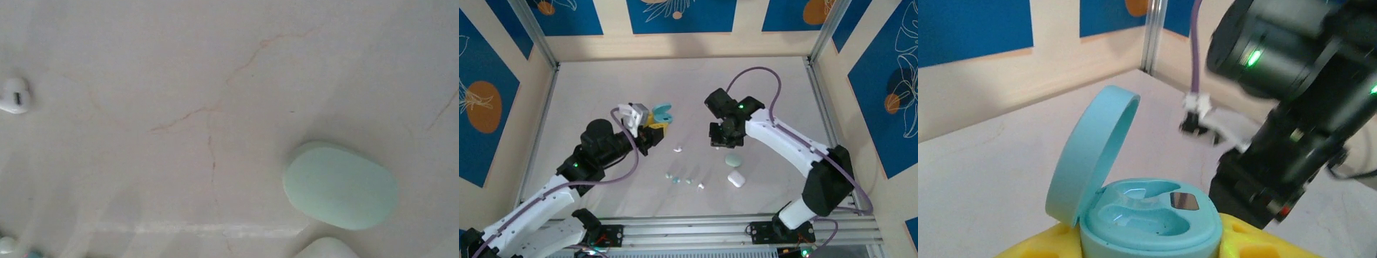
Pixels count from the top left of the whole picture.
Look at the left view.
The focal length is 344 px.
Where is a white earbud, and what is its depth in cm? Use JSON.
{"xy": [6, 99], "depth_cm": 21.0}
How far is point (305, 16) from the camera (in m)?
0.181
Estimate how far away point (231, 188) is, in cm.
21.5
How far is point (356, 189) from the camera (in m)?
0.178
